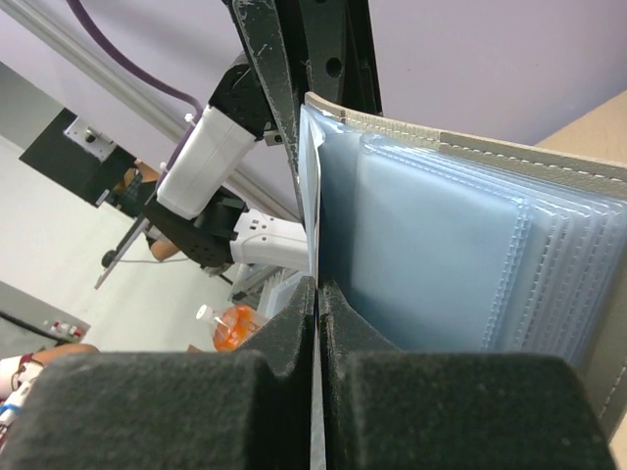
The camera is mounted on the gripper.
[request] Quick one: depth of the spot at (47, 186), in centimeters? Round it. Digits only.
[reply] 276
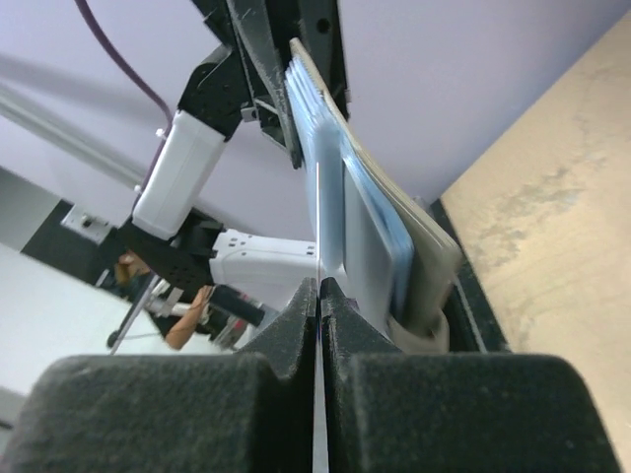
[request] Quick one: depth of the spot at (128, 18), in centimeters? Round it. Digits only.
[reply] 60
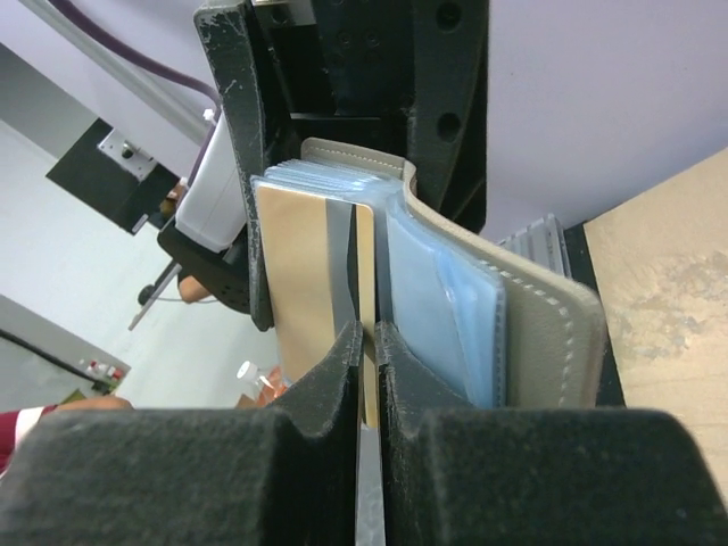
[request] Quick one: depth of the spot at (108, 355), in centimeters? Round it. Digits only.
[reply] 249
